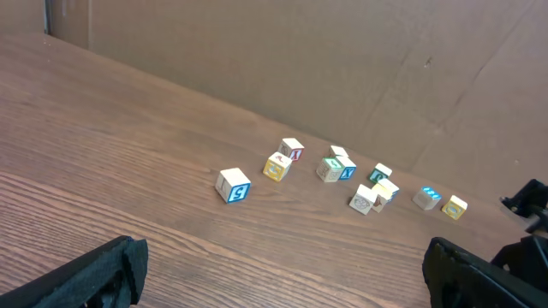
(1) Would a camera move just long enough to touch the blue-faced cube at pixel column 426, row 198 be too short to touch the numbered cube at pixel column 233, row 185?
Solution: No.
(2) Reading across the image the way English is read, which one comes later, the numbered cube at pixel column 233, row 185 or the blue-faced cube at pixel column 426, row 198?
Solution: The blue-faced cube.
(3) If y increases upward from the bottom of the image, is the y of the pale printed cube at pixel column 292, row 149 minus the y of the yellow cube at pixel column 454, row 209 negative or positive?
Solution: Positive.
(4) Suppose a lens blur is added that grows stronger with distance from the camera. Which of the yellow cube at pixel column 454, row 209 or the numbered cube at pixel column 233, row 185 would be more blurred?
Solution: The yellow cube.
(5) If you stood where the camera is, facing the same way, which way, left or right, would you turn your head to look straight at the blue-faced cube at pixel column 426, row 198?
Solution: Right.
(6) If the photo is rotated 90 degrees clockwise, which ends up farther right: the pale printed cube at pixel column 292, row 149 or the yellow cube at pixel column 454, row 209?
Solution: The pale printed cube.
